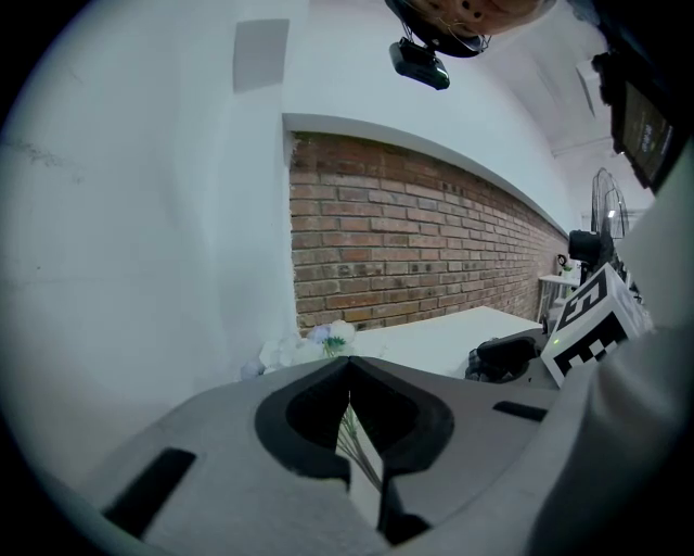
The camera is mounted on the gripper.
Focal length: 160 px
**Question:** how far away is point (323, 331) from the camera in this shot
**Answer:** 8.8 inches

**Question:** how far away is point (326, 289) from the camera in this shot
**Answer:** 23.6 inches

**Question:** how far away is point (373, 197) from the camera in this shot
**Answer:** 24.0 inches

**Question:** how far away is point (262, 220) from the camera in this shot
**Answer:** 13.4 inches

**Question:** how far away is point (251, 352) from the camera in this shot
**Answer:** 14.0 inches

